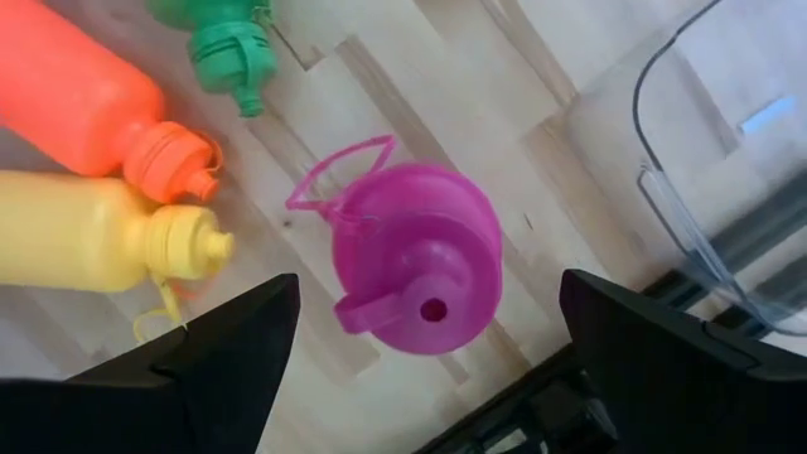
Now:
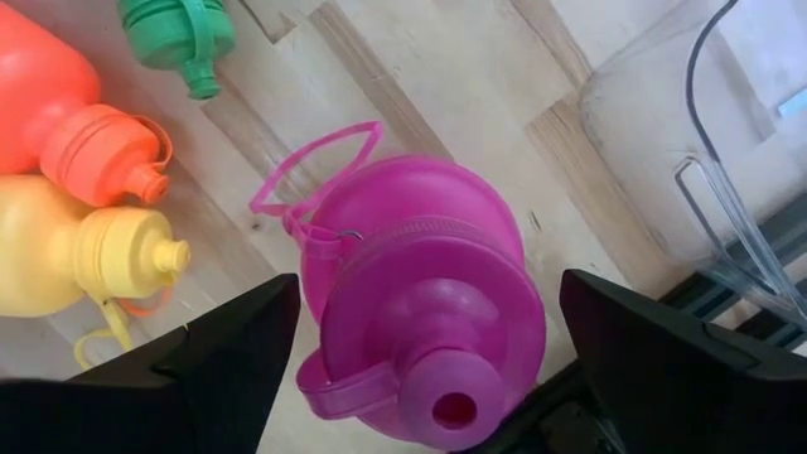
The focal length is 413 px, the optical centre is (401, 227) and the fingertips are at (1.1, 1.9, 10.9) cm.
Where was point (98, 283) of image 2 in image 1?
[165, 266]
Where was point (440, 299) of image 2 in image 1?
[432, 255]
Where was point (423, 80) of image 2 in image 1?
[432, 101]
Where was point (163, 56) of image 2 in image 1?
[222, 83]
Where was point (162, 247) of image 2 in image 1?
[213, 238]
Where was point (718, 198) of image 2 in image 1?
[668, 201]
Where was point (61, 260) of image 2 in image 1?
[135, 247]
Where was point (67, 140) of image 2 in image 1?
[145, 150]
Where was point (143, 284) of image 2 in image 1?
[198, 268]
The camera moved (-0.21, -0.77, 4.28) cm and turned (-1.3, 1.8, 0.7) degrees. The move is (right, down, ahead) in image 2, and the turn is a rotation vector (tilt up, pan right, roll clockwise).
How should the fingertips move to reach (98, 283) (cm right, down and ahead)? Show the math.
In image 1: (165, 266)
Lens distortion: small
Corrected for the turn = (165, 266) rotated by (1.3, -1.8, -0.7) degrees = (148, 260)
Shift in x = 148 − 98 = 50 px
Pixels from centre = 148 − 401 = -253 px
Depth = (focal length × move right − pixels from centre × move ahead) ÷ shift = (413 × (-0.21) − (-253) × 4.28) ÷ 50 = (-86.73 − (-1082.84)) ÷ 50 = 996.11 ÷ 50 = 19.9 cm
Right of the camera ≈ -14.8 cm
Down from the camera ≈ 2.7 cm
Offset = (right, down, depth) − fingertips = (-14.8, 2.7, 19.9) − (1.1, 1.9, 10.9) = (-15.9, 0.8, 9.0) cm
Between the fingers? no
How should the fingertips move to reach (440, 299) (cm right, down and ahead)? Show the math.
In image 1: (432, 255)
Lens distortion: small
Corrected for the turn = (432, 255) rotated by (1.3, -1.8, -0.7) degrees = (419, 245)
Shift in y = 245 − 299 = -54 px
Pixels from centre = 245 − 227 = 18 px
Depth = (focal length × move down − pixels from centre × move ahead) ÷ shift = (413 × (-0.77) − 18 × 4.28) ÷ (-54) = (-318.01 − 77.04) ÷ (-54) = -395.05 ÷ (-54) = 7.3 cm
Right of the camera = (x − centre x) × depth ÷ focal length = (440 − 401) × 7.3 ÷ 413 = 0.7 cm
Down from the camera = (y − centre y) × depth ÷ focal length = (299 − 227) × 7.3 ÷ 413 = 1.3 cm
Offset = (right, down, depth) − fingertips = (0.7, 1.3, 7.3) − (1.1, 1.9, 10.9) = (-0.4, -0.6, -3.6) cm
Between the fingers? maybe
